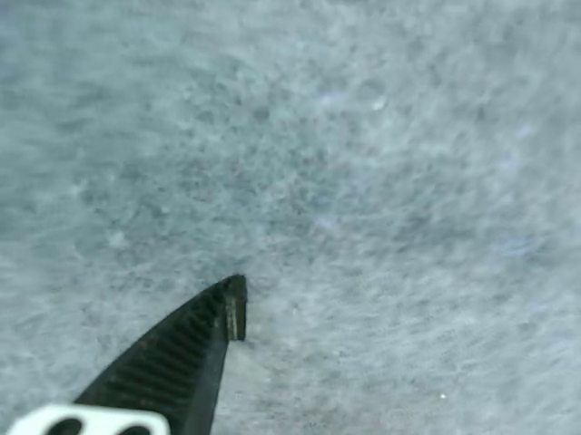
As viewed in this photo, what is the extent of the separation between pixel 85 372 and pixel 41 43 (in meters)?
0.103

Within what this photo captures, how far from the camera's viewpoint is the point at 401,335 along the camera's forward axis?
132 mm

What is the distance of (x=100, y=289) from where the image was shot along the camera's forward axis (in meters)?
0.128

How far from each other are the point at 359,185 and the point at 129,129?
63 millimetres

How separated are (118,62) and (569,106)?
11.3cm

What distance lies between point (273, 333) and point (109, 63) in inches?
3.59

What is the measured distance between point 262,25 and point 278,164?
0.034 metres

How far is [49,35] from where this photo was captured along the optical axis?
0.329 feet

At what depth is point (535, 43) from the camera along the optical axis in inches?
3.86

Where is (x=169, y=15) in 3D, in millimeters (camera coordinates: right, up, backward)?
(-27, 47, -98)

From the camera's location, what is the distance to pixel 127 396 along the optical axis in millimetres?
82

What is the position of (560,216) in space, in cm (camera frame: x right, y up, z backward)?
(7.7, -0.1, -11.5)

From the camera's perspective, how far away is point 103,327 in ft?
0.437

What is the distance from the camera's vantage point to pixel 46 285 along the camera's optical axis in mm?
128

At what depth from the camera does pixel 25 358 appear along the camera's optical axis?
139 mm

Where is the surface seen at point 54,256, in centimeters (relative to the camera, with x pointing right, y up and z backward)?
(-6.8, -1.3, -12.4)

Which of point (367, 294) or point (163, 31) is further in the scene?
point (367, 294)

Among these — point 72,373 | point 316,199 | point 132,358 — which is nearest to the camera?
point 132,358

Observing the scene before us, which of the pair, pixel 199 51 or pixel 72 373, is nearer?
pixel 199 51

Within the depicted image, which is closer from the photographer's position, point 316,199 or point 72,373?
point 316,199

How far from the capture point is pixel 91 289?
5.03 inches

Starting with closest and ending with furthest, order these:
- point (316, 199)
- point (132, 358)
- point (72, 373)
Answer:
1. point (132, 358)
2. point (316, 199)
3. point (72, 373)
